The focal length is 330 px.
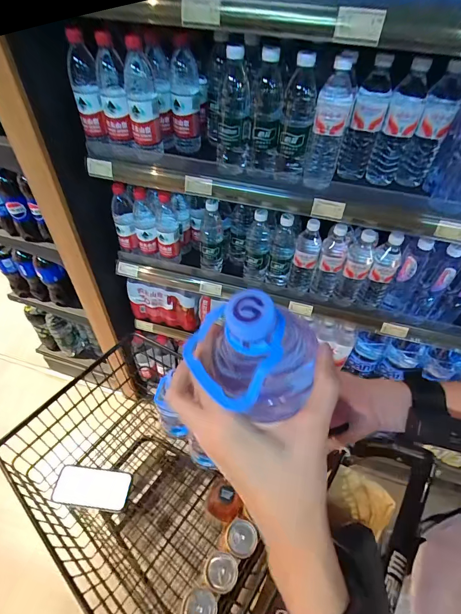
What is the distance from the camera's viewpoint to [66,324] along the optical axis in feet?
4.84

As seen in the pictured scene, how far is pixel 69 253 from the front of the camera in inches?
38.25

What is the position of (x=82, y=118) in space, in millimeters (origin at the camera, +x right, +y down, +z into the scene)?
(-336, -428, 755)

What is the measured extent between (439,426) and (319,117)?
53.9 centimetres

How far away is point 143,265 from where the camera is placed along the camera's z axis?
3.347 ft

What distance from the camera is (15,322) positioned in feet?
5.98

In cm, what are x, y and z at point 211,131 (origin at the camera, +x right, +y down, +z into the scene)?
(-4.7, -43.8, 83.3)

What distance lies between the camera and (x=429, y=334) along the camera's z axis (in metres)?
0.87

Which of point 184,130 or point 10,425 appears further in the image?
point 10,425

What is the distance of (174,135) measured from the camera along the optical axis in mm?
786

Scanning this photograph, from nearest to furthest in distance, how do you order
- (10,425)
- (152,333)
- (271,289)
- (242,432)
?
(242,432)
(271,289)
(152,333)
(10,425)

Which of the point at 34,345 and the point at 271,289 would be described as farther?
the point at 34,345

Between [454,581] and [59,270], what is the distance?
1243 mm

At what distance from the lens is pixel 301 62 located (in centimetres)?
57.8

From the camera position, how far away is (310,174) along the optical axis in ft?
2.30

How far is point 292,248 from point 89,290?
65.1 centimetres

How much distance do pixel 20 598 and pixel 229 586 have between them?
4.031 ft

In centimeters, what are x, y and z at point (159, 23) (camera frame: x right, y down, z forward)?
(-11.9, -48.0, 56.3)

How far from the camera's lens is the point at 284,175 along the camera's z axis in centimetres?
70.0

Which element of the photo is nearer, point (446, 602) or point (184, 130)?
point (446, 602)

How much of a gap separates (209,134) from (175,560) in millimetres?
964

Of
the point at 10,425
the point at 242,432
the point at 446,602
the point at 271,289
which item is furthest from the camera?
the point at 10,425

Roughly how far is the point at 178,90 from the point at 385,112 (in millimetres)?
431
